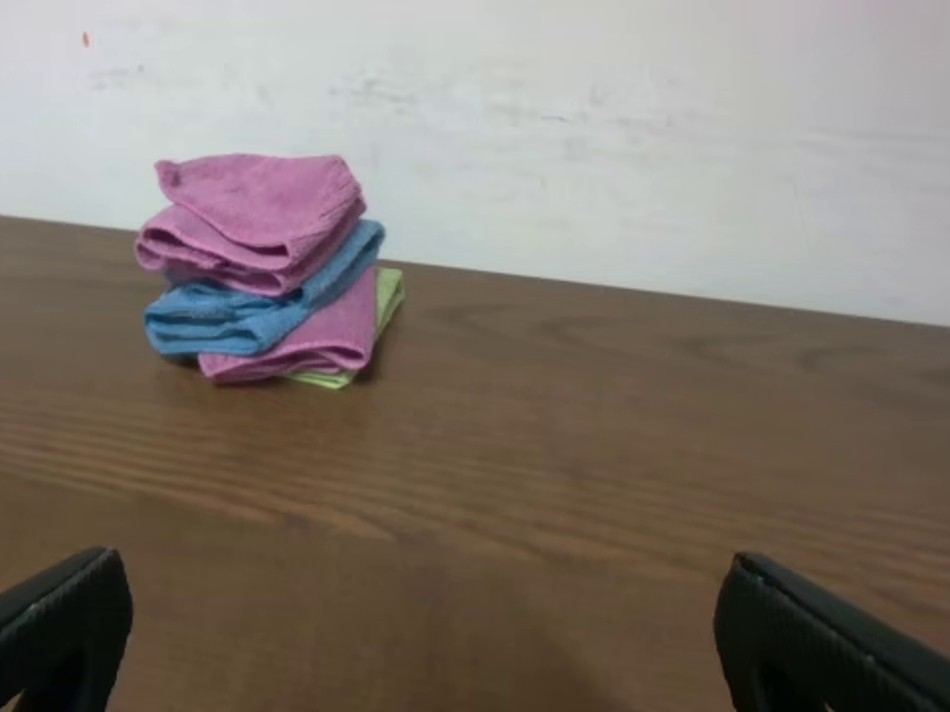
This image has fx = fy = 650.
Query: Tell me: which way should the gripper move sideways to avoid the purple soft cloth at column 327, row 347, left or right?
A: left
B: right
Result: B
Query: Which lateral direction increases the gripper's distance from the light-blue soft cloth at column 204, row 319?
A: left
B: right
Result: B
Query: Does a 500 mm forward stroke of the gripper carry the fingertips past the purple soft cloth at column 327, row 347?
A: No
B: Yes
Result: B
